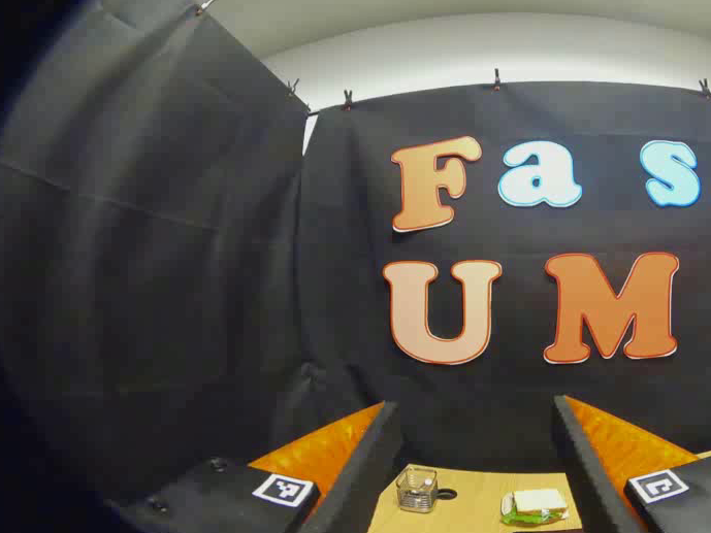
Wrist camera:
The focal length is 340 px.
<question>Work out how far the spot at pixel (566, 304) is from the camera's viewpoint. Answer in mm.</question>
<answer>630 millimeters</answer>
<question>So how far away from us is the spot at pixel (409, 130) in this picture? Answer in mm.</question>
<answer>910 millimeters</answer>
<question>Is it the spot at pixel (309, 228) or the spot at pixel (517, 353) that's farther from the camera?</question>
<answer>the spot at pixel (309, 228)</answer>
